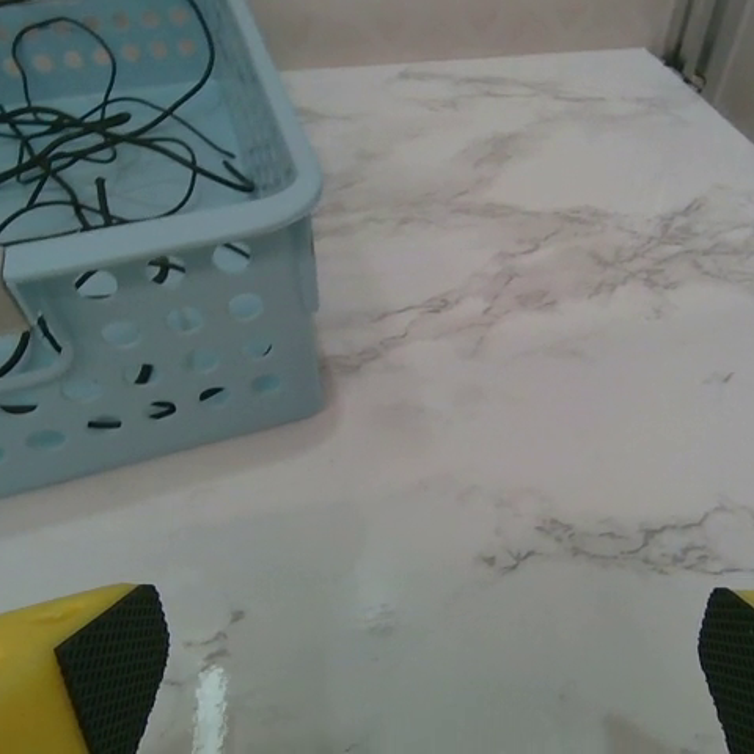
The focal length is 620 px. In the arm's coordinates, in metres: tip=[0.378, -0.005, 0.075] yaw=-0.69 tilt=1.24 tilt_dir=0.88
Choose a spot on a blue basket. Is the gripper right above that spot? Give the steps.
Blue basket: pixel (176, 314)
Where the gripper would land: (434, 737)
Error right in the picture ≈ -0.060 m
Error up in the picture ≈ 0.071 m
Picture right, in the arm's axes = (cos(yaw), sin(yaw)) = (cos(-0.69), sin(-0.69)) = (0.771, -0.637)
Picture up, in the arm's axes = (-sin(yaw), cos(yaw)) = (0.637, 0.771)
Move = error right × picture right + error up × picture up = -0.060 × (0.771, -0.637) + 0.071 × (0.637, 0.771) = (-0.001, 0.093) m
Target = tip + move = (0.378, -0.005) + (-0.001, 0.093) = (0.377, 0.088) m
Distance to move = √((-0.001)² + 0.093²) = 0.093 m
Lined up (within 0.02 m)? 0.093 ≥ 0.02, so no
